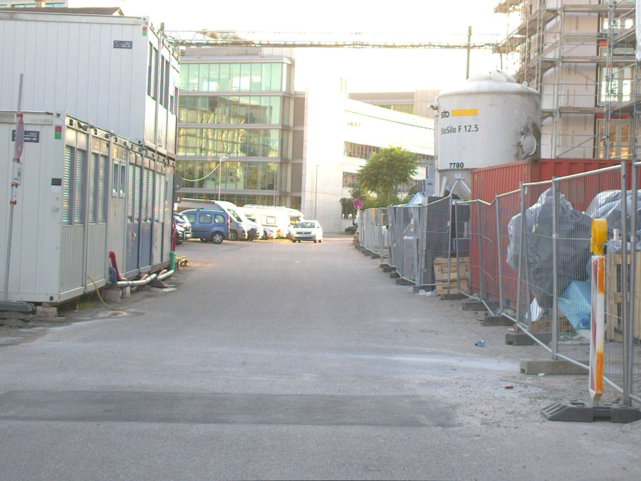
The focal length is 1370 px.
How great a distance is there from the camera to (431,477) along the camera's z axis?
831 centimetres

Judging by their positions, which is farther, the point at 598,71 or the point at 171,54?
the point at 598,71

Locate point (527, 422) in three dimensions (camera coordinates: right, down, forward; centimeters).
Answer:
(159, 139, 1060)

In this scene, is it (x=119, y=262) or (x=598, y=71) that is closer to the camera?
(x=119, y=262)

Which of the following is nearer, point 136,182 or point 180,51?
point 136,182

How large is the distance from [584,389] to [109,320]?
9.94m

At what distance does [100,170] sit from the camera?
73.8 feet

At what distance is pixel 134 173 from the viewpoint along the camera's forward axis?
2695 centimetres

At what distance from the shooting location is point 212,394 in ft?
40.1

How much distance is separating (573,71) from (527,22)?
41.2 feet

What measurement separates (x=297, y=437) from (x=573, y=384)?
4.41 meters

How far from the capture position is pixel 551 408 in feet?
37.9

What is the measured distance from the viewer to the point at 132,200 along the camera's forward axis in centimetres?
2677

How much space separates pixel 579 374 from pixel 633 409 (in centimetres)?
324

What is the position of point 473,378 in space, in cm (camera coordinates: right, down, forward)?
(154, 138, 1380)

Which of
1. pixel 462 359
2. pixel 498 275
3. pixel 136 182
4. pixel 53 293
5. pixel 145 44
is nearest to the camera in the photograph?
pixel 462 359

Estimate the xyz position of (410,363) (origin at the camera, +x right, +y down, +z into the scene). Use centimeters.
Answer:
(101, 137, 1543)

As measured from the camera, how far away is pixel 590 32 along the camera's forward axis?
55.2 meters

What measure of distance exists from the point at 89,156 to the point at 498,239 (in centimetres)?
688

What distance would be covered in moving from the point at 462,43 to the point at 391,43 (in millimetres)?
2001

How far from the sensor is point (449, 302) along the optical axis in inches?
1063

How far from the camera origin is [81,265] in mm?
21186

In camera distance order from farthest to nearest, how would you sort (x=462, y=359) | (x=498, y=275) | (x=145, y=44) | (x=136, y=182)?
(x=145, y=44) → (x=136, y=182) → (x=498, y=275) → (x=462, y=359)
